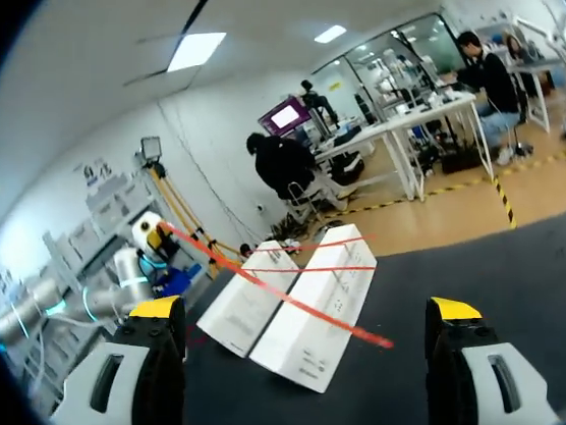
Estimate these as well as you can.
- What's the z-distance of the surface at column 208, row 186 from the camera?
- 2.719 m
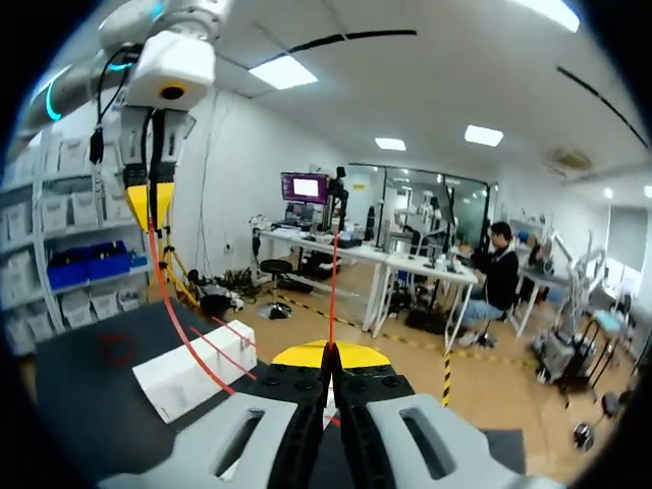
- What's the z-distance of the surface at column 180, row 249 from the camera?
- 2.076 m
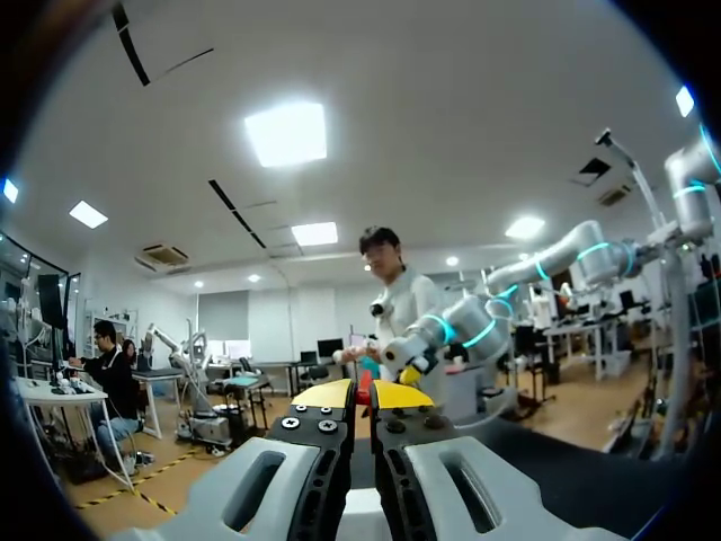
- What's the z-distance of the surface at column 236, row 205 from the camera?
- 2.279 m
